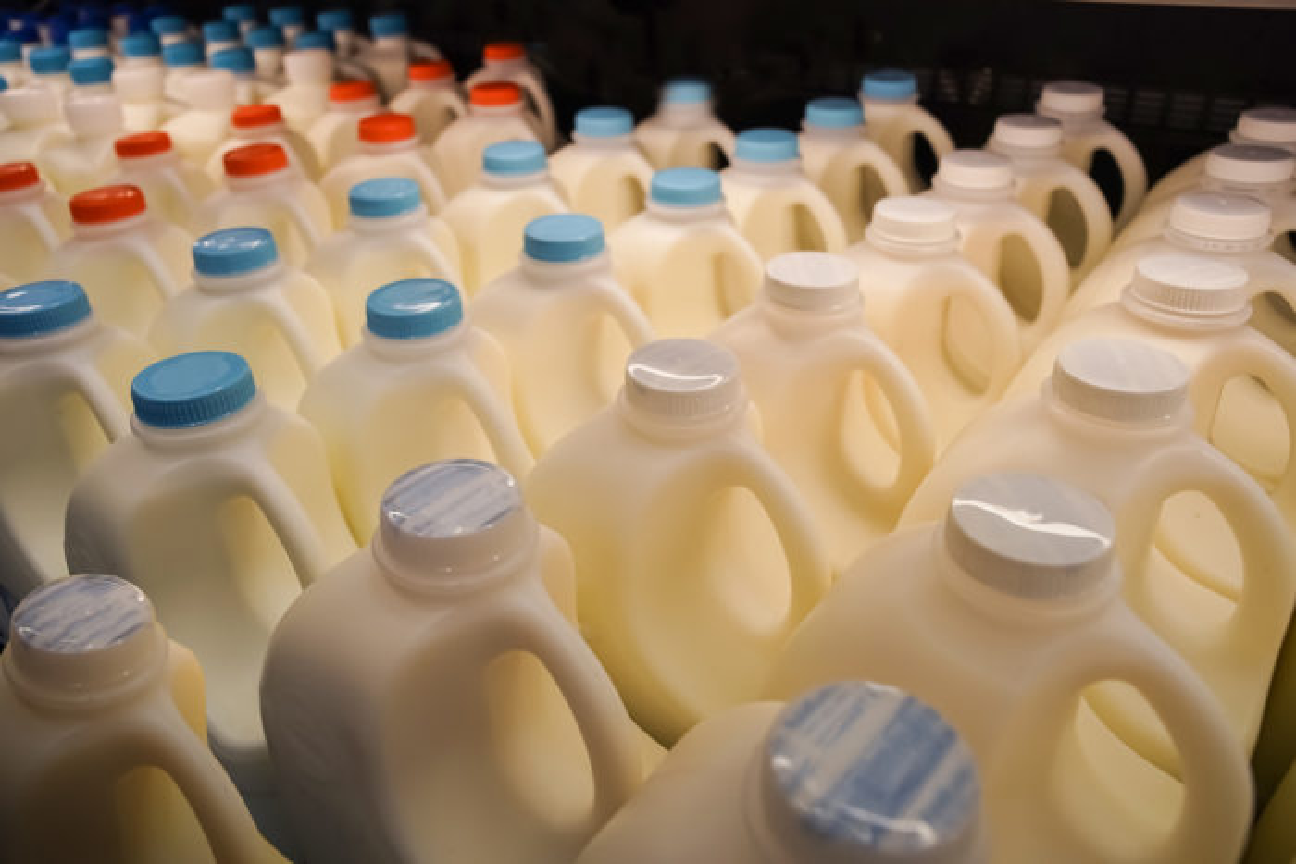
**Question:** How much does the white cap at (1030,535) measure along its longest side? No need to be exact. Tell me briefly.
**Answer:** 4 cm or so.

**Question:** I'm trying to figure out if the white cap at (1030,535) or the blue cap at (191,389) is closer to the camera. Which? Tell me briefly.
**Answer:** I'd say the white cap.

**Question:** How far is the plastic milk jug at (680,535) from me, looking through this camera? No need to be exact. Tell me briefly.
**Answer:** Looks like 47 cm.

**Question:** Can you estimate how long the blue cap at (191,389) is? No need to be exact. Tell me briefly.
**Answer:** I make the blue cap at (191,389) about 4 cm.

